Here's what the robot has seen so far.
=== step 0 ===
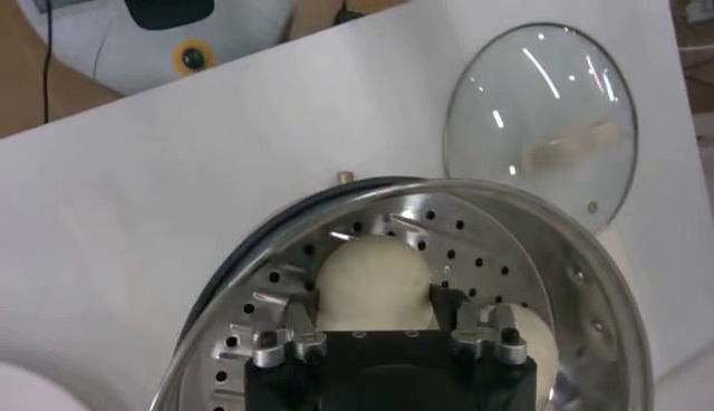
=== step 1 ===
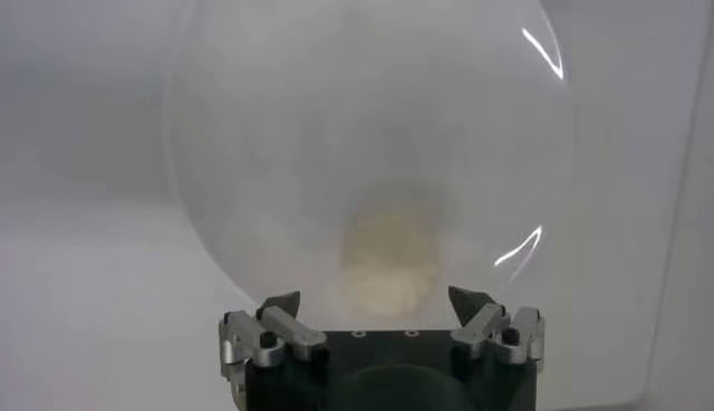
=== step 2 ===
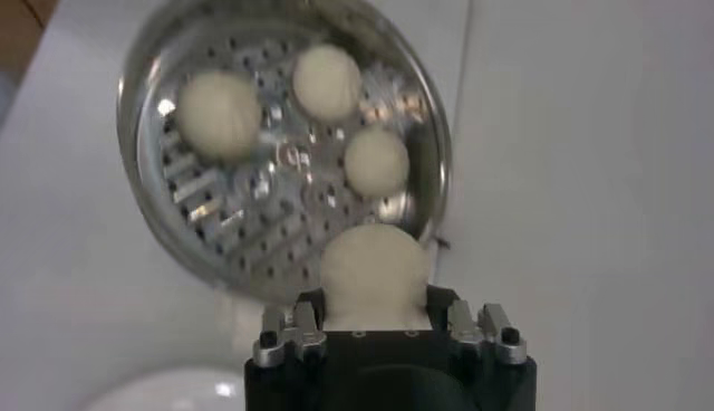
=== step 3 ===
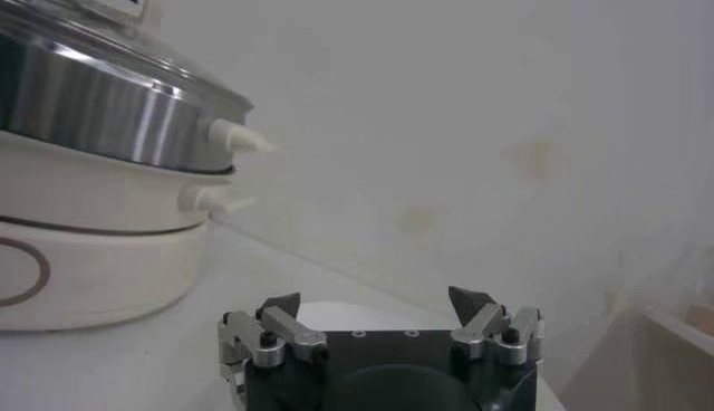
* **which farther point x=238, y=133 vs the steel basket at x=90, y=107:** point x=238, y=133
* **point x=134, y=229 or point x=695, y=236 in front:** point x=134, y=229
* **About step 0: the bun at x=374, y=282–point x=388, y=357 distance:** 80 millimetres
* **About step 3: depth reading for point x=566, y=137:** 615 millimetres
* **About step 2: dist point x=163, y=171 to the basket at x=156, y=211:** 38 millimetres
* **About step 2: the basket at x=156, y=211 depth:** 309 millimetres
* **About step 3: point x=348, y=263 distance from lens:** 673 millimetres
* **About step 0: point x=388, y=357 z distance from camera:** 146 millimetres
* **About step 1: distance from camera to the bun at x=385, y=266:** 301 millimetres
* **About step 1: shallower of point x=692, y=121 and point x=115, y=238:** point x=115, y=238
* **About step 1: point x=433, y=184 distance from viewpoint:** 303 millimetres
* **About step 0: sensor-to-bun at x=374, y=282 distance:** 224 millimetres
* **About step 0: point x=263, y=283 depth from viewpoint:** 231 millimetres
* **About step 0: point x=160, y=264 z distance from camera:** 352 millimetres
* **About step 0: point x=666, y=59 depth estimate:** 503 millimetres
